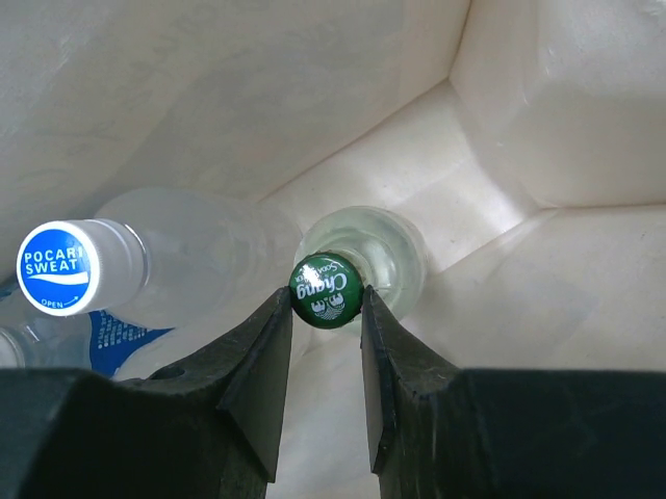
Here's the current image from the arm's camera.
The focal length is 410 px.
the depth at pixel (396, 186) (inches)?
Around 12.4 inches.

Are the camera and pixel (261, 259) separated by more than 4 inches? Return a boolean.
True

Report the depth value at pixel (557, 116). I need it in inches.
That's 6.6 inches.

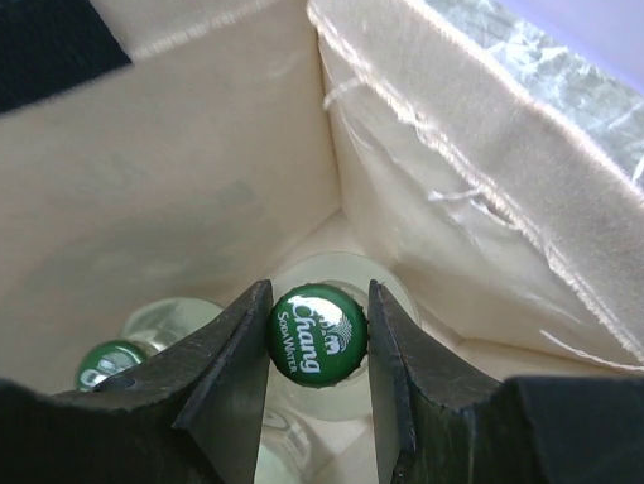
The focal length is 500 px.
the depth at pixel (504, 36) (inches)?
Around 14.2 inches.

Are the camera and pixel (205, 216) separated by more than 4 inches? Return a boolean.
True

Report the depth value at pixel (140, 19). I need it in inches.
That's 4.2 inches.

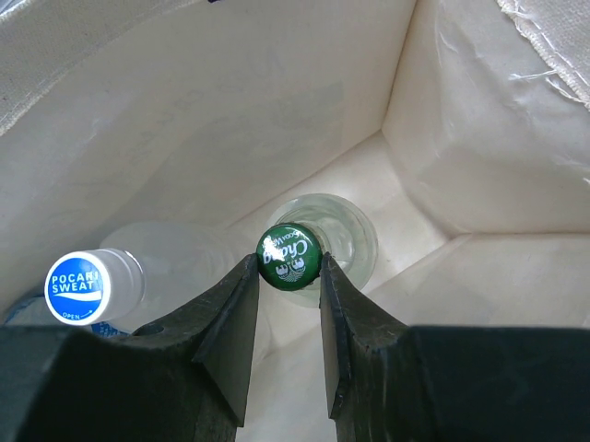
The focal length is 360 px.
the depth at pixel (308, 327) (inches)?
Around 13.3 inches.

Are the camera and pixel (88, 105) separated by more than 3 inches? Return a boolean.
True

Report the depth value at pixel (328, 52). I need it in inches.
That's 6.5 inches.

